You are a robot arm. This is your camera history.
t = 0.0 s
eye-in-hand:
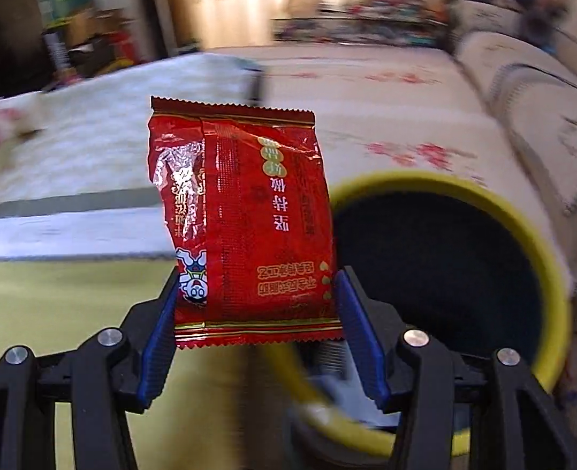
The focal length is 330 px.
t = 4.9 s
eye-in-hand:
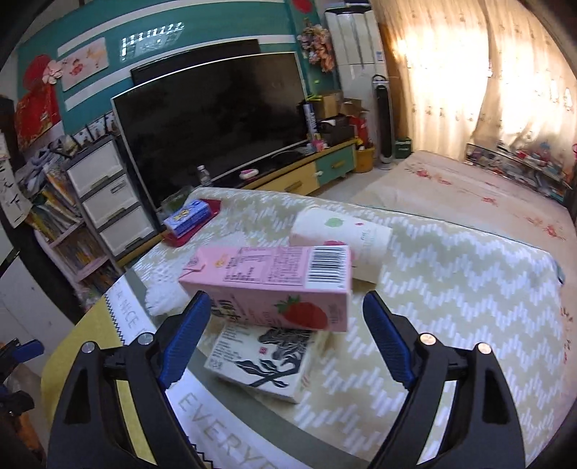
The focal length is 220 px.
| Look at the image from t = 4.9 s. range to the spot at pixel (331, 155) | 169.1 centimetres |
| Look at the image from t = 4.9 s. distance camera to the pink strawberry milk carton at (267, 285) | 12.6 centimetres |
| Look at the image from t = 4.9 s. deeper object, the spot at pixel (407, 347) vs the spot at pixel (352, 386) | the spot at pixel (352, 386) |
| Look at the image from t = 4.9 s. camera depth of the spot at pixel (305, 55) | 160.9 centimetres |
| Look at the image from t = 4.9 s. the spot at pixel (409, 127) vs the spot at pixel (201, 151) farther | the spot at pixel (409, 127) |
